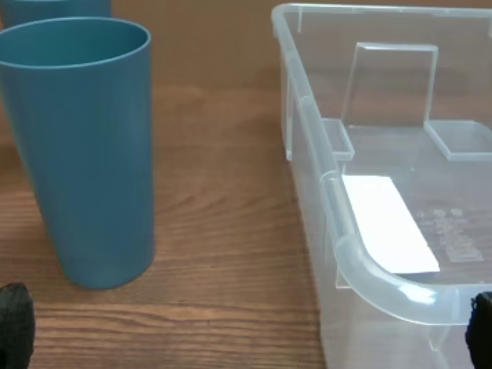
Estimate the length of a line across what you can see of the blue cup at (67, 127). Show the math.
Actual span ≈ 17.3 cm
Edge pixels: (65, 18), (71, 278)
Span in the image = √((71 - 65)² + (278 - 18)²) = 260 px
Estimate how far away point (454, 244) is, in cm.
35.1
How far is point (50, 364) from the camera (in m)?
0.257
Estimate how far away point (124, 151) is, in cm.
25.4
